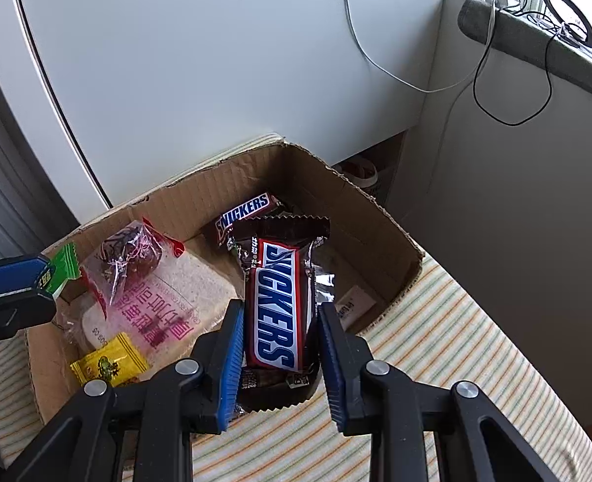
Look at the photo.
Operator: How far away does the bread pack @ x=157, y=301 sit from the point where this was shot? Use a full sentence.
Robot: The camera is separated from the bread pack @ x=157, y=301 by 18.1 centimetres.
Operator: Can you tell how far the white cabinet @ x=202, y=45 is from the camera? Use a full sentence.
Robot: The distance between the camera and the white cabinet @ x=202, y=45 comes out to 24.6 centimetres.
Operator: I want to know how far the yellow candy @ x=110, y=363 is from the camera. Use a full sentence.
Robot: The picture puts the yellow candy @ x=110, y=363 at a depth of 14.0 centimetres.
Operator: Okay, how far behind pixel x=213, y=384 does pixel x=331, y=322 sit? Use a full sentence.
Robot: Along the viewing axis, pixel x=331, y=322 lies beyond pixel x=213, y=384 by 3.1 centimetres.
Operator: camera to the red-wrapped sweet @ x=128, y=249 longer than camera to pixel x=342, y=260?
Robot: no
